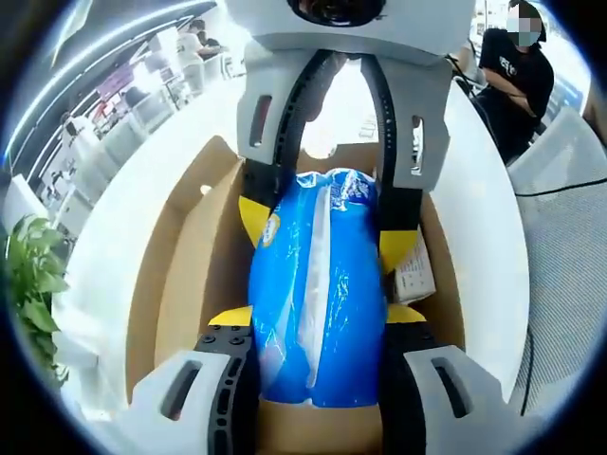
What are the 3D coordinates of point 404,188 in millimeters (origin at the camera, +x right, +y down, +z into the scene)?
(42, -15, 85)

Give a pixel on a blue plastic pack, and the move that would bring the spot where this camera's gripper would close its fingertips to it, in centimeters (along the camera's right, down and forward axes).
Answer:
(318,294), offset (0.5, -2.1, -4.7)

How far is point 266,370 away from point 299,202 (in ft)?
0.27

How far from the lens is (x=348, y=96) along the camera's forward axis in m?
0.42

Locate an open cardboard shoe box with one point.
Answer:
[180, 275]

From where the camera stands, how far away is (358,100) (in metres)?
0.40

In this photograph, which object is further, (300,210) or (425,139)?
(300,210)

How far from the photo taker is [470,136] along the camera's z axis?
0.29 m

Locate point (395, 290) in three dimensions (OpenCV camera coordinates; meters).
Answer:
(0.056, 0.048, 0.122)

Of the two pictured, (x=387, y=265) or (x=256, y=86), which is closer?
(x=256, y=86)

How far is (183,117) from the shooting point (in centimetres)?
61.9

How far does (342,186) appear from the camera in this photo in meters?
0.11

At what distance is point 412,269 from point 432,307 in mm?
33

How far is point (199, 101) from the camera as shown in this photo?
70.0 cm

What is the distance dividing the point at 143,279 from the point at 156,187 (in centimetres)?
28.4

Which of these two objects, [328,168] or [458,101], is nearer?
[328,168]

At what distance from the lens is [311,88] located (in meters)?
0.08

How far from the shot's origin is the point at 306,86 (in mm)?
78

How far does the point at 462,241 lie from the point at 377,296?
0.612 feet
